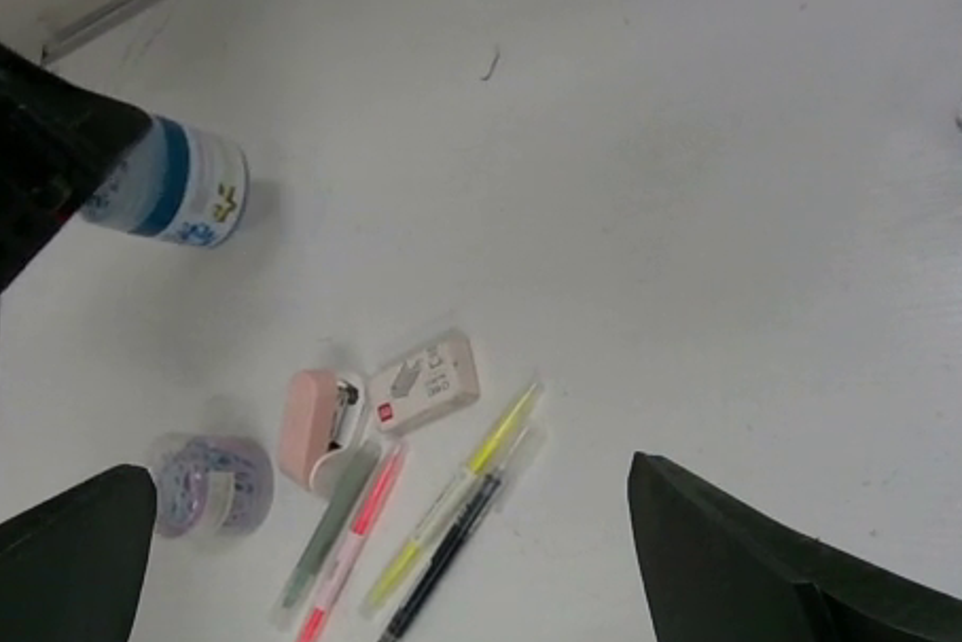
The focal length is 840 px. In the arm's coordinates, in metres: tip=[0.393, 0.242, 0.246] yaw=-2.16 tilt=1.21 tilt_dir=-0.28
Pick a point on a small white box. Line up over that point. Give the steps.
Small white box: pixel (426, 384)
Spot straight below the gripper: (770, 520)
Error right in the picture ~ -0.147 m
Error up in the picture ~ 0.070 m
Picture right, in the arm's axes = (cos(yaw), sin(yaw)) = (cos(-2.16), sin(-2.16)) = (-0.556, -0.831)
Picture up, in the arm's axes = (-sin(yaw), cos(yaw)) = (0.831, -0.556)
Move = error right * picture right + error up * picture up = -0.147 * (-0.556, -0.831) + 0.070 * (0.831, -0.556) = (0.140, 0.083) m
Target = tip + move = (0.393, 0.242) + (0.140, 0.083) = (0.533, 0.325) m
Distance to move = sqrt(0.140**2 + 0.083**2) = 0.163 m
Lined up before the move (within 0.02 m)? 0.163 >= 0.02, so no
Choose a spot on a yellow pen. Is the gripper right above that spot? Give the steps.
Yellow pen: pixel (437, 522)
Spot straight below the gripper: (770, 520)
Error right in the picture ~ -0.154 m
Error up in the picture ~ 0.006 m
Picture right, in the arm's axes = (cos(yaw), sin(yaw)) = (cos(-2.16), sin(-2.16)) = (-0.556, -0.831)
Picture up, in the arm's axes = (-sin(yaw), cos(yaw)) = (0.831, -0.556)
Move = error right * picture right + error up * picture up = -0.154 * (-0.556, -0.831) + 0.006 * (0.831, -0.556) = (0.091, 0.125) m
Target = tip + move = (0.393, 0.242) + (0.091, 0.125) = (0.484, 0.367) m
Distance to move = sqrt(0.091**2 + 0.125**2) = 0.155 m
Lined up (within 0.02 m)? 0.155 >= 0.02, so no
